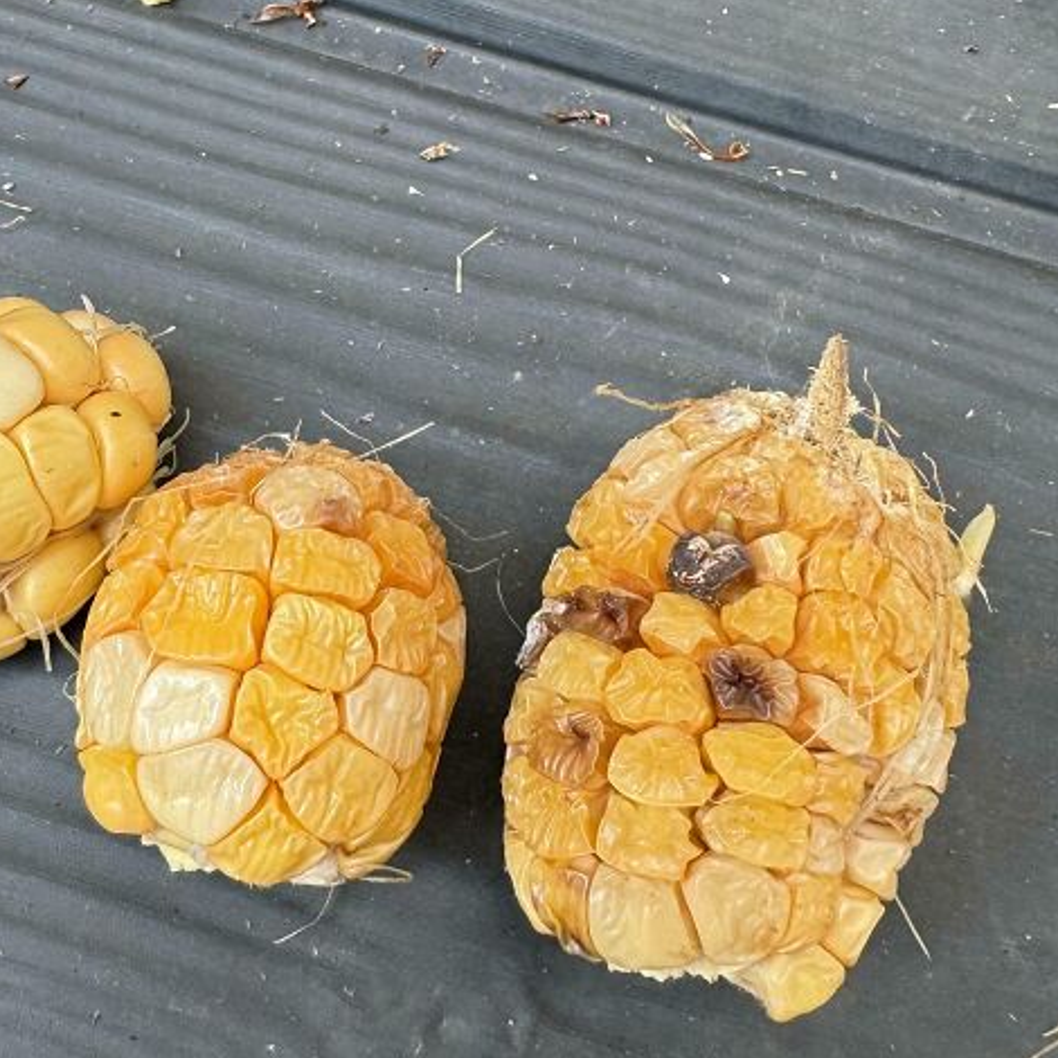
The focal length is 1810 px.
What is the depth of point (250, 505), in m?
0.157
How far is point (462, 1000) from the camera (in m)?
0.177
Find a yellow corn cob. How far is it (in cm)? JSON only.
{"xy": [739, 696], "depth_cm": 14.7}
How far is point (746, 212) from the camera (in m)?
0.192
